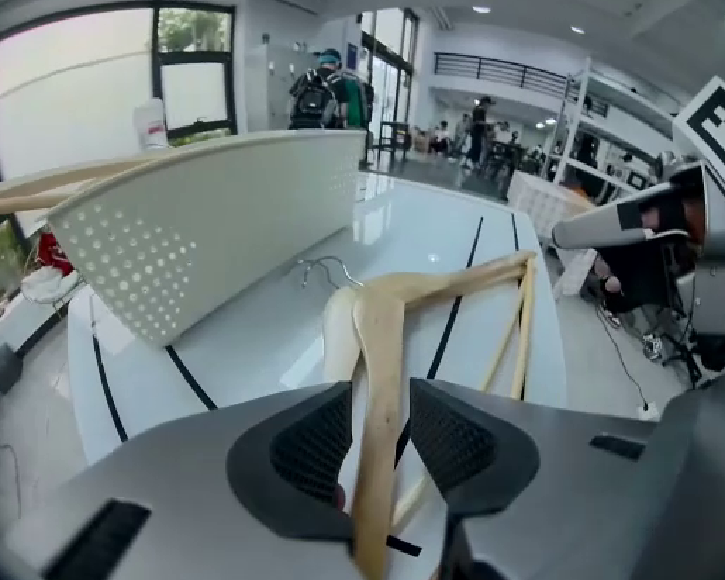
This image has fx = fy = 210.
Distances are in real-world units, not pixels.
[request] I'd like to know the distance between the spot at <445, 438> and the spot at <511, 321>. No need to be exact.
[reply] 165 mm
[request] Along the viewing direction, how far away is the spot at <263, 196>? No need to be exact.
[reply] 180 mm
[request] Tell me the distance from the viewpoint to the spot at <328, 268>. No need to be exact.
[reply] 253 mm
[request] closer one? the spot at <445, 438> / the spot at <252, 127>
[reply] the spot at <445, 438>
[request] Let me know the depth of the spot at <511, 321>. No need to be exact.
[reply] 186 mm
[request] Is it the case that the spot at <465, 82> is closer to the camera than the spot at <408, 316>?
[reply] no
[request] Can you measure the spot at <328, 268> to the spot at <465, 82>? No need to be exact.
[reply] 6713 mm
